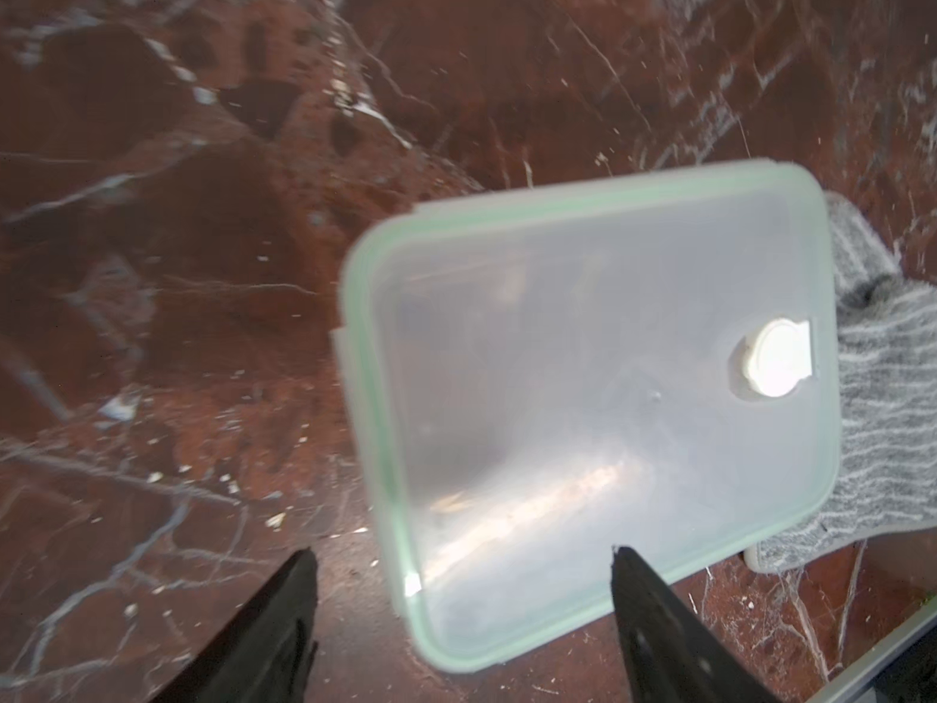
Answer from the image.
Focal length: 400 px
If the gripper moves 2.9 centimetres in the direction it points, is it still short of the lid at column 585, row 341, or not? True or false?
true
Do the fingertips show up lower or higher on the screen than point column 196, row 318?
lower
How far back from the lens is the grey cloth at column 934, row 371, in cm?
26.3 centimetres
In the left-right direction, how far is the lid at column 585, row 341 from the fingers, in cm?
4.0 centimetres right
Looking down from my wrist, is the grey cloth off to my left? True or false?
false
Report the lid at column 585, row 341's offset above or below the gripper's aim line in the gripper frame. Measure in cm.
2.8 centimetres up
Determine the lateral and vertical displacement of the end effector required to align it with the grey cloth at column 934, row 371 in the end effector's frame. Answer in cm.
31.1 centimetres right and 4.6 centimetres down
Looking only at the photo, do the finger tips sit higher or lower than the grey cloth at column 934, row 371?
lower
